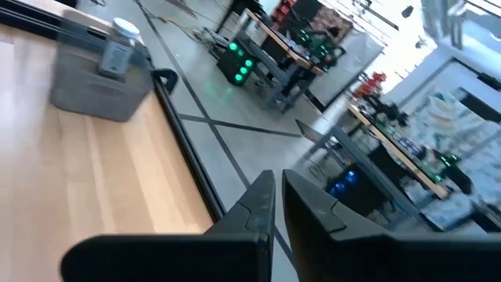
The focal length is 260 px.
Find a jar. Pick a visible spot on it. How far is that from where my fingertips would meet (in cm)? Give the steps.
Where the fingertips would meet: at (275, 184), depth ≈ 10.9 cm
Jar: at (124, 34), depth ≈ 46.8 cm
Forward = object depth - fingertip depth = 46.8 - 10.9 = 35.9 cm
Right of the fingertips ≈ -24.4 cm
Down from the fingertips ≈ -21.5 cm
Total distance = √(forward² + right² + down²) = √(35.9² + (-24.4)² + (-21.5)²) = 48.4 cm
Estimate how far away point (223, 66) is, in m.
3.765
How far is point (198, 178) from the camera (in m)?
0.466
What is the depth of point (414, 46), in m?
4.332
